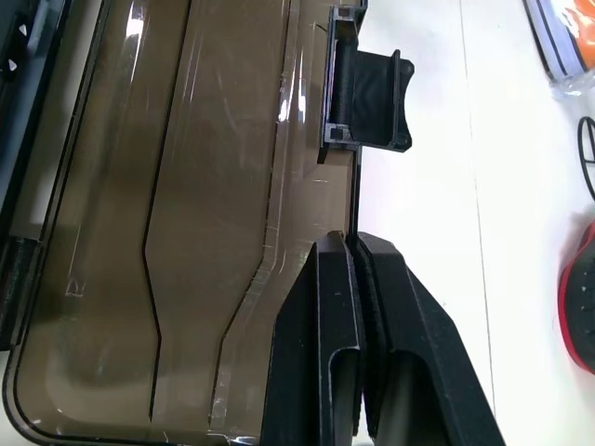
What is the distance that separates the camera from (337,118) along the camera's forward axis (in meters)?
0.107

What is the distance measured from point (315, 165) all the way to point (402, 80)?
41mm

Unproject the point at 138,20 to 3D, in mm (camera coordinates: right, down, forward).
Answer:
(-55, -72, 128)

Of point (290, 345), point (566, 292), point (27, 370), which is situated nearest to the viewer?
point (290, 345)

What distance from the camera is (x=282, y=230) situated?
126mm

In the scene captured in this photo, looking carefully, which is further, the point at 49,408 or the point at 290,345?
the point at 49,408

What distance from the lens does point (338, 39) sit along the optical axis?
11.4 centimetres

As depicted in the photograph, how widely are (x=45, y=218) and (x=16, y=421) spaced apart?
5.7 cm

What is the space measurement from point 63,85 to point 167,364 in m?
0.094

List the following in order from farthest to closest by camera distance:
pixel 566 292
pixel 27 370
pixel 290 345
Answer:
1. pixel 566 292
2. pixel 27 370
3. pixel 290 345

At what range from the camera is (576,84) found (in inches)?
14.05

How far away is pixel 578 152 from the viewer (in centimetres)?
36.5

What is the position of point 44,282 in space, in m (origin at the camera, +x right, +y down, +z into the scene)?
(-0.073, 0.017, 0.106)

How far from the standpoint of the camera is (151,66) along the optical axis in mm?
126

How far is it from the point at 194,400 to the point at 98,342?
0.108 feet

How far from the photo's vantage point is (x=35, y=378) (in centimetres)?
10.1

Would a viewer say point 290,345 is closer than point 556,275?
Yes

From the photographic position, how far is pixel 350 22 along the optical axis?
0.115 metres

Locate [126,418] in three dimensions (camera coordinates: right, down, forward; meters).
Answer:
(-0.048, 0.056, 0.104)

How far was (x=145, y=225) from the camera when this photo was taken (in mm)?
115

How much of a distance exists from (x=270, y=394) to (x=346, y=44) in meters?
0.102

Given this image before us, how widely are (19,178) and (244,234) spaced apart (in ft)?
0.226
